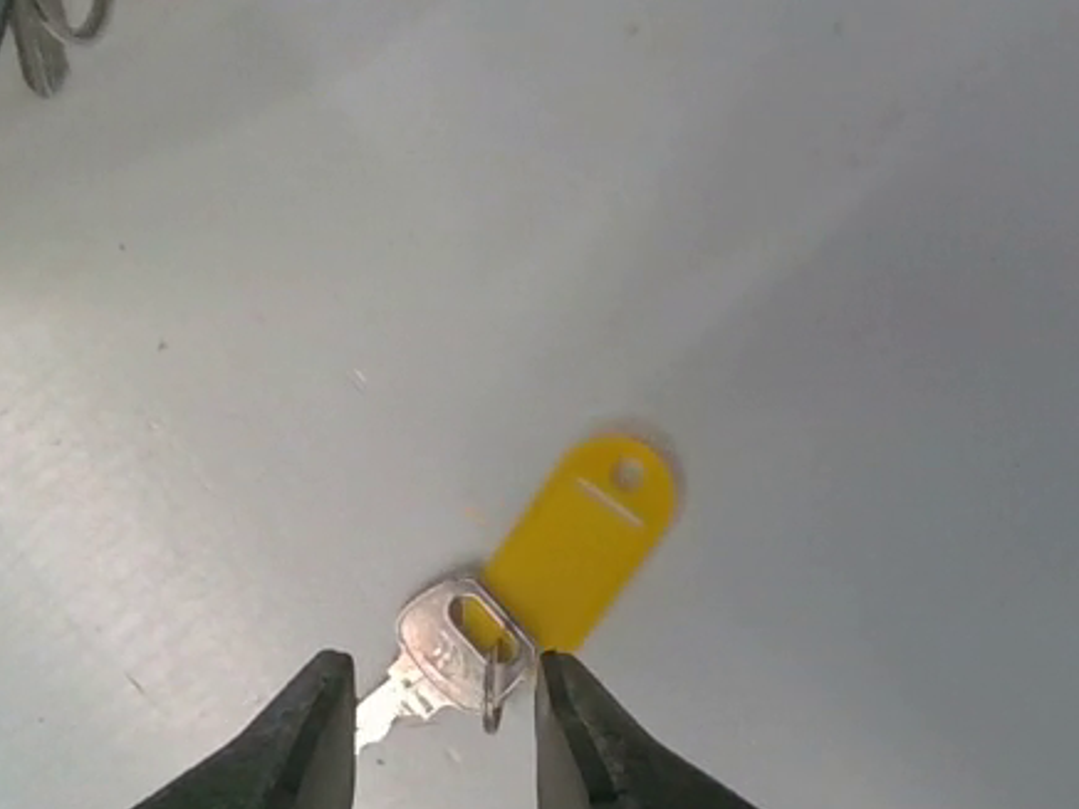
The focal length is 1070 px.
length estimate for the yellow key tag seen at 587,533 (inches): 1.6
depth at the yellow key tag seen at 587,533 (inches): 7.7
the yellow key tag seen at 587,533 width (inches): 0.9
